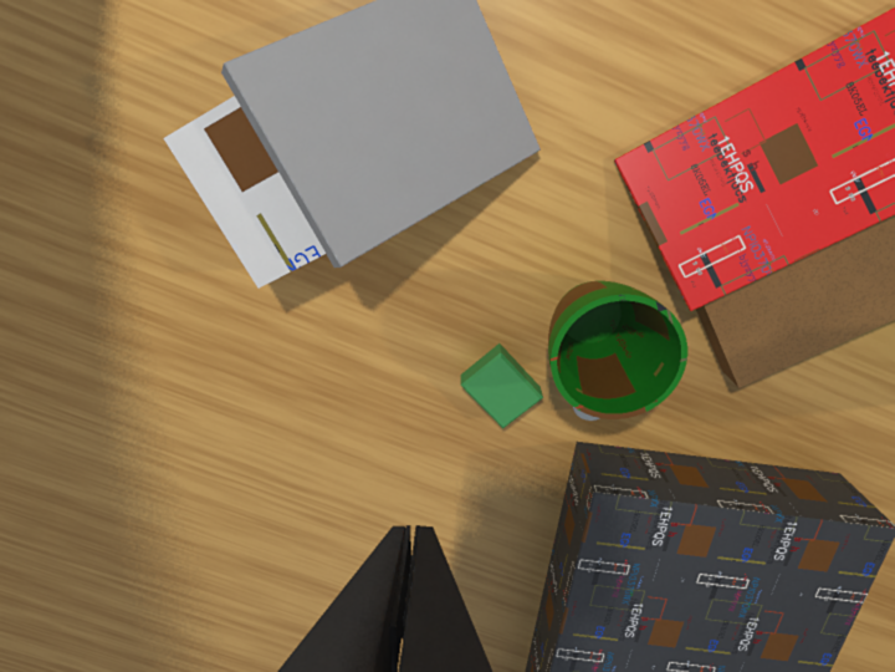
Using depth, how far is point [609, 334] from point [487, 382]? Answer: About 2.8 inches
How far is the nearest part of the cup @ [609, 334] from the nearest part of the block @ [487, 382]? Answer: About 0.9 inches
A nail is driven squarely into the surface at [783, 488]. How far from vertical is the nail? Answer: About 90 degrees
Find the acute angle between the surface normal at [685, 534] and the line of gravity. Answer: About 0 degrees
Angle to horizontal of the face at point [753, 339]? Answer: About 0 degrees
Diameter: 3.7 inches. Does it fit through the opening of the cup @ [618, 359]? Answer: No
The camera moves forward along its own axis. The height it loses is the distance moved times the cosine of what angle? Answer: About 20 degrees
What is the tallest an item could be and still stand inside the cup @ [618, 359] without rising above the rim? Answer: About 2.4 inches
